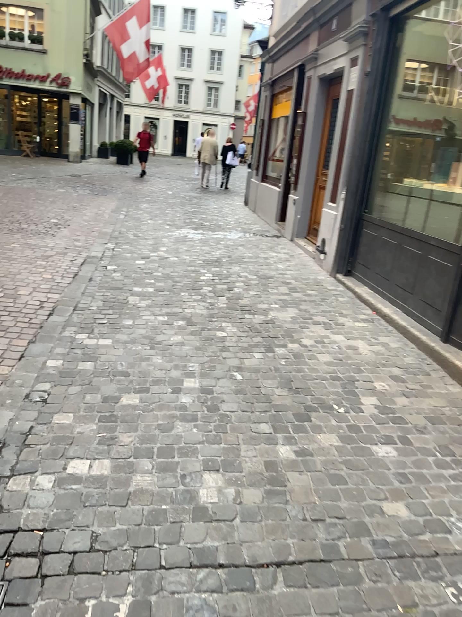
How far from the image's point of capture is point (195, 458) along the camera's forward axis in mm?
2348

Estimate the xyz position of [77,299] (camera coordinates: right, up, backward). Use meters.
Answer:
(-1.30, 0.02, -4.35)

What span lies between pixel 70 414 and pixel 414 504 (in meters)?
1.68

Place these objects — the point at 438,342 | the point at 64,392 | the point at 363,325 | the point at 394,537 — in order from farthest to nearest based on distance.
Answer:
the point at 363,325 > the point at 438,342 > the point at 64,392 > the point at 394,537

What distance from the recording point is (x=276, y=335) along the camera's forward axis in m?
3.93

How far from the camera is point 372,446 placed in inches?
101

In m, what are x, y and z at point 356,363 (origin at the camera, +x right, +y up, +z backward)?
(0.87, -0.43, -3.54)

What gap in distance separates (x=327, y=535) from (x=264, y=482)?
0.37 metres

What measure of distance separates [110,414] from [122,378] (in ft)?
1.39

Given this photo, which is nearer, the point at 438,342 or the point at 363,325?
the point at 438,342

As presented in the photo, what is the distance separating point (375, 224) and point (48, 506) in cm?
385

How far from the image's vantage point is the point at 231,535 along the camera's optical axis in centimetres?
191

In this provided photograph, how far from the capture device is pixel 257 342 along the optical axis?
12.4 ft

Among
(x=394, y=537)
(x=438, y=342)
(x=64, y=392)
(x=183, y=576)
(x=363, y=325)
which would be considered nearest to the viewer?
(x=183, y=576)

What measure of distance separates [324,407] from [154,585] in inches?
59.4

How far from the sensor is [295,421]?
2734 millimetres

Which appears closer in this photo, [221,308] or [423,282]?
[423,282]

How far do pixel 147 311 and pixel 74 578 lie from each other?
106 inches

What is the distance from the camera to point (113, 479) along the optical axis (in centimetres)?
215

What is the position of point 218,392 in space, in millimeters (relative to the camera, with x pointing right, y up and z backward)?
(-65, -529, -2980)

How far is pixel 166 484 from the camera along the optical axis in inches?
84.6

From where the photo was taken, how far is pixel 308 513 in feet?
6.70
